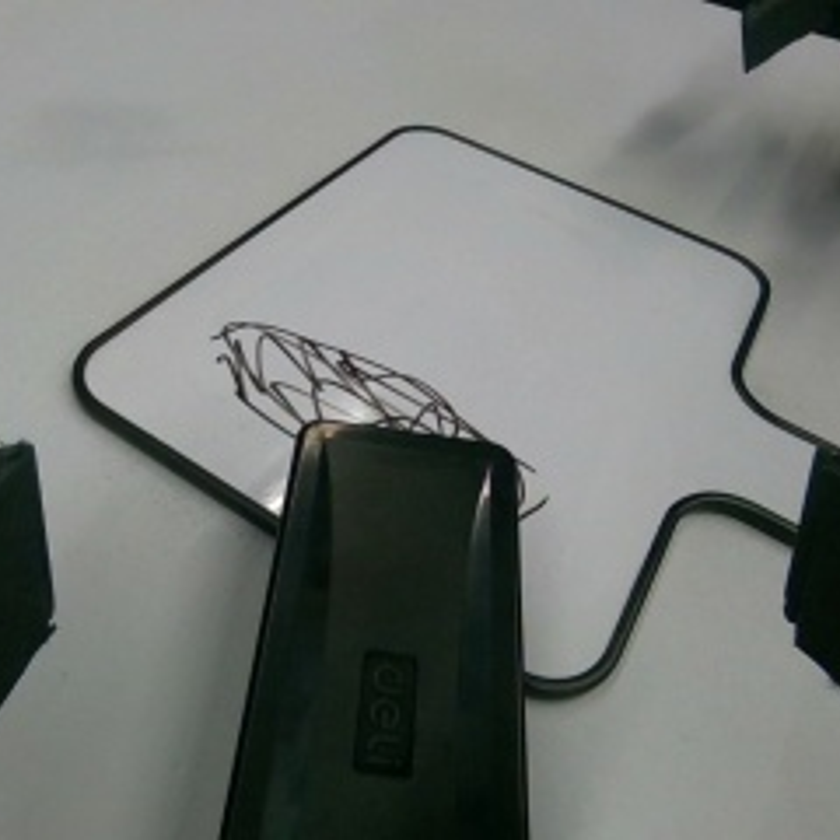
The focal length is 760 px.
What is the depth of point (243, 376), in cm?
22.0
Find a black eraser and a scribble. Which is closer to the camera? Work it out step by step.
Black eraser: at (390, 645), depth ~ 14.0 cm
Scribble: at (337, 376), depth ~ 22.4 cm
Compare the depths: 14.0 < 22.4
Closer: black eraser
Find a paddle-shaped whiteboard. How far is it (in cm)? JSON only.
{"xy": [519, 299], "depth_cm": 25.9}
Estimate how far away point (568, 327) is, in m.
0.252
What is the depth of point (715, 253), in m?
0.293
